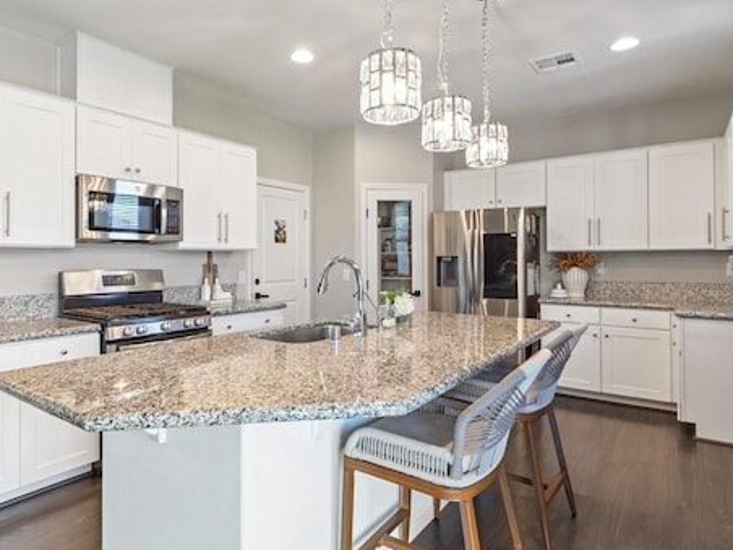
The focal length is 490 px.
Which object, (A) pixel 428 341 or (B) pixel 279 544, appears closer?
(B) pixel 279 544

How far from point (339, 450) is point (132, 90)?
2898 mm

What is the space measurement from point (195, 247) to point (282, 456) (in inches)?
103

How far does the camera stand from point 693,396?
379cm

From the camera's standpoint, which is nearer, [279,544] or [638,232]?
[279,544]

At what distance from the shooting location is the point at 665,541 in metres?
2.37

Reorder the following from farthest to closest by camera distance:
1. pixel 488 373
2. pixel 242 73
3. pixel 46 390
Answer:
pixel 242 73
pixel 488 373
pixel 46 390

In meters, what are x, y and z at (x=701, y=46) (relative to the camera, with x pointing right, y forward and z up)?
(2.25, 3.48, 1.55)

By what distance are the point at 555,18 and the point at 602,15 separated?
26 centimetres

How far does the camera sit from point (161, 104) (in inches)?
138

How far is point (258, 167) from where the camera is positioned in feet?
15.5

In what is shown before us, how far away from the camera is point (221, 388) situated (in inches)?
52.0

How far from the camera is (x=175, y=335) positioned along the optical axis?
3115 mm

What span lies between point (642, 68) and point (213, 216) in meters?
3.49

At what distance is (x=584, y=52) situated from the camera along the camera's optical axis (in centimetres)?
353

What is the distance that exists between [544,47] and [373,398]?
10.1ft

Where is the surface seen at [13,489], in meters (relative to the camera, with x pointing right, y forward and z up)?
(-1.83, 2.44, -1.11)

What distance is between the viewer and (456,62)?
364cm

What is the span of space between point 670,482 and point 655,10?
271 cm

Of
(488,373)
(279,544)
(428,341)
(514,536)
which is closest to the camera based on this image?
(279,544)

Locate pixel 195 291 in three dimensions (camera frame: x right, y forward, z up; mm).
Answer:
(-1469, 4100, -136)

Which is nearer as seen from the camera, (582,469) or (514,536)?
(514,536)

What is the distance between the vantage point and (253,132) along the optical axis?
15.3 ft
